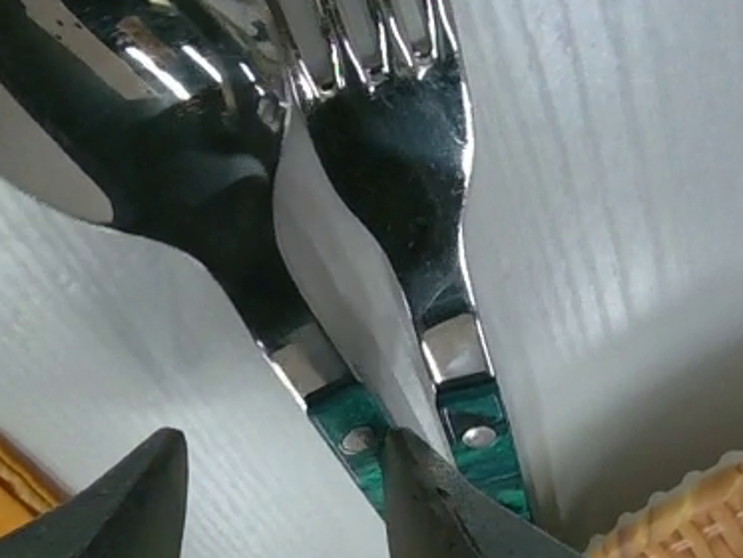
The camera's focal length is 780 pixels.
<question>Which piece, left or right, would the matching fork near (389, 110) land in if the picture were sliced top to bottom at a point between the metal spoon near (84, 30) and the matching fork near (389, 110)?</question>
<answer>right</answer>
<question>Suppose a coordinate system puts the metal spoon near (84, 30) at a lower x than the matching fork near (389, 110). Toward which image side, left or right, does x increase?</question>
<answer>right</answer>
